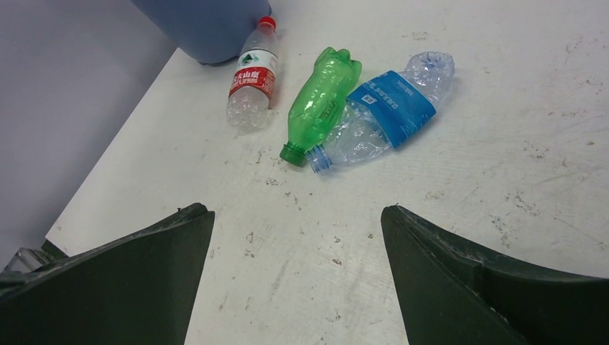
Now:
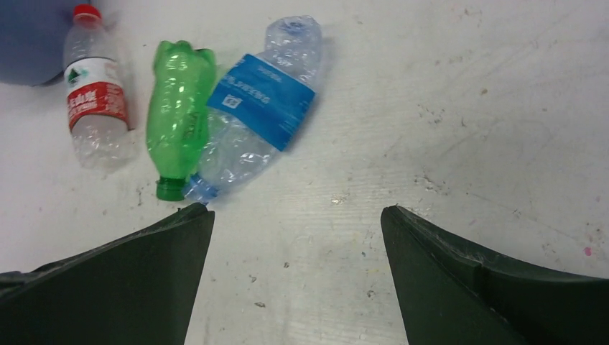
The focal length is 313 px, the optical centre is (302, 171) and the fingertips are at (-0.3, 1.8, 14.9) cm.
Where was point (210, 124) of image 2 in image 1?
[343, 114]
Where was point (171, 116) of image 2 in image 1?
[317, 98]
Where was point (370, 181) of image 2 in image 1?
[465, 189]
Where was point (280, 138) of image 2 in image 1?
[398, 137]
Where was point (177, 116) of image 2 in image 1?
[321, 100]
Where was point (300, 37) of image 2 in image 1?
[438, 67]
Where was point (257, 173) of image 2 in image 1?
[366, 161]
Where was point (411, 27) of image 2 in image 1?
[533, 84]
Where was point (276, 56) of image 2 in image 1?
[414, 76]
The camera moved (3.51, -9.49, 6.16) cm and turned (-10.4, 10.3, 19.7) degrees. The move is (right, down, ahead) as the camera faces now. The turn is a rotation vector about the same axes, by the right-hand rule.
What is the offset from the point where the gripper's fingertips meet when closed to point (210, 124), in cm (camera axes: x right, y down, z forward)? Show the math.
Match in image 1: (343, 114)
Lens distortion: small
With the camera's turn undone = (343, 114) rotated by (10.4, -10.3, -19.7) degrees = (255, 52)
Parallax in y = 52 - 124 = -72 px
Pixels from centre = 52 - 171 = -119 px
Depth = (focal length * move down - pixels from centre * move ahead) / parallax = (313 * (-9.49) - (-119) * 6.16) / (-72) = (-2970.37 - (-733.04)) / (-72) = -2237.33 / (-72) = 31.1 cm
Right of the camera = (x - centre x) * depth / focal length = (210 - 302) * 31.1 / 313 = -9.1 cm
Down from the camera = (y - centre y) * depth / focal length = (124 - 171) * 31.1 / 313 = -4.7 cm
From the fingertips = (right, down, depth) - fingertips = (-9.1, -4.7, 31.1) - (-0.3, 1.8, 14.9) = (-8.8, -6.5, 16.2) cm
Between the fingers? no
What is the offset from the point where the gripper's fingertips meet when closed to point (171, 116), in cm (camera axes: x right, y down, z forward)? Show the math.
Match in image 1: (317, 98)
Lens distortion: small
With the camera's turn undone = (317, 98) rotated by (10.4, -10.3, -19.7) degrees = (223, 43)
Parallax in y = 43 - 116 = -73 px
Pixels from centre = 43 - 171 = -128 px
Depth = (focal length * move down - pixels from centre * move ahead) / parallax = (313 * (-9.49) - (-128) * 6.16) / (-73) = (-2970.37 - (-788.48)) / (-73) = -2181.89 / (-73) = 29.9 cm
Right of the camera ~ -12.6 cm
Down from the camera ~ -5.4 cm
From the fingertips = (right, down, depth) - fingertips = (-12.6, -5.4, 29.9) - (-0.3, 1.8, 14.9) = (-12.3, -7.2, 15.0) cm
Between the fingers? no
